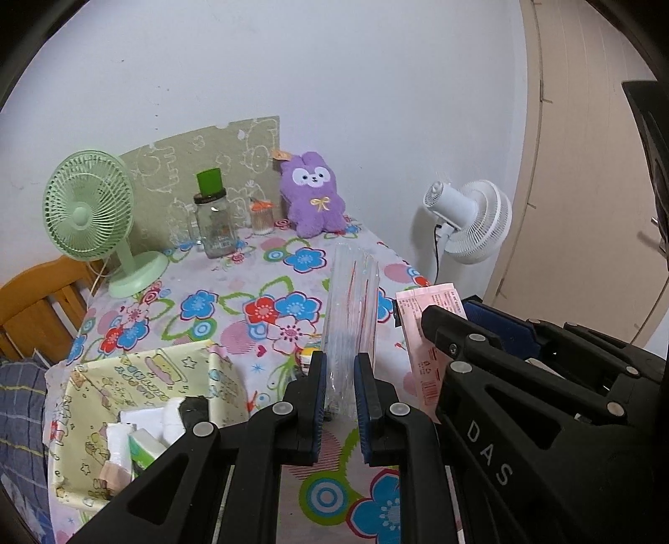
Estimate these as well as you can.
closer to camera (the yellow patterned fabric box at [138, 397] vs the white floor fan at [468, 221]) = yellow patterned fabric box
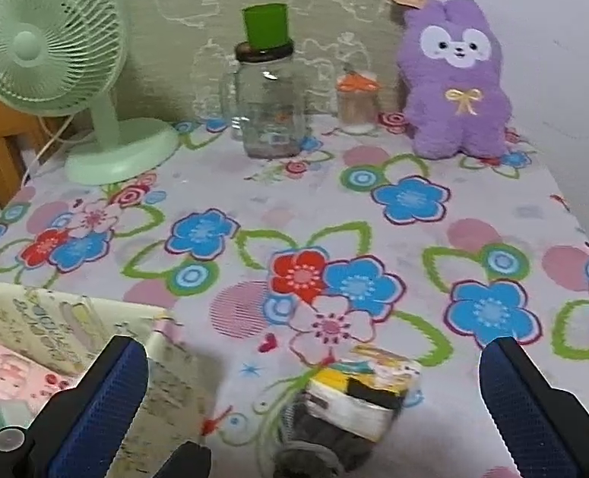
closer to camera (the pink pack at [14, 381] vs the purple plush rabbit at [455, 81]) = pink pack
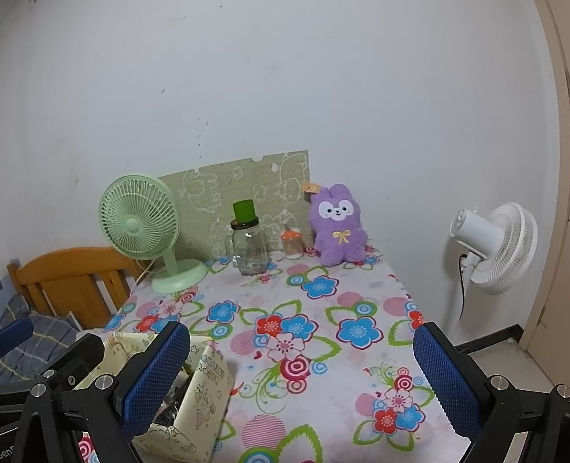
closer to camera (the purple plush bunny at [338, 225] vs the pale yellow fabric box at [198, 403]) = pale yellow fabric box
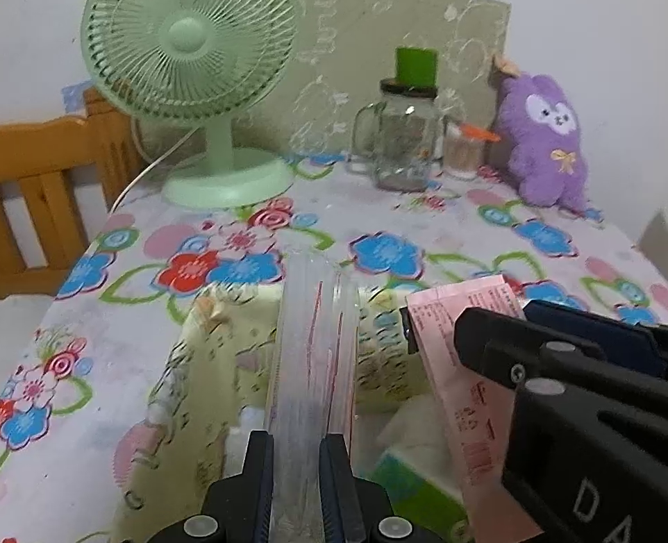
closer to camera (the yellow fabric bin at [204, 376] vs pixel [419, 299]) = pixel [419, 299]
